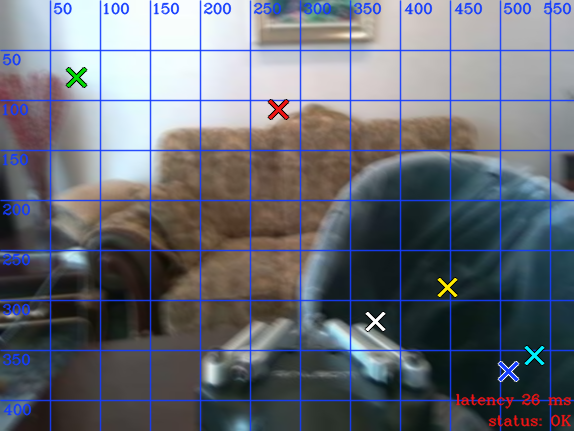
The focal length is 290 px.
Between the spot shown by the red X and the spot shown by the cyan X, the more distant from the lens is the spot shown by the red X.
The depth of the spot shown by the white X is 284 mm.
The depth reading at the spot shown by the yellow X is 283 mm.
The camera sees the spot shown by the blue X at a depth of 270 mm.
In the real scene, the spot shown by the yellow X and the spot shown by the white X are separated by 75 mm, point to point.
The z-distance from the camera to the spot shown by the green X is 2006 mm.
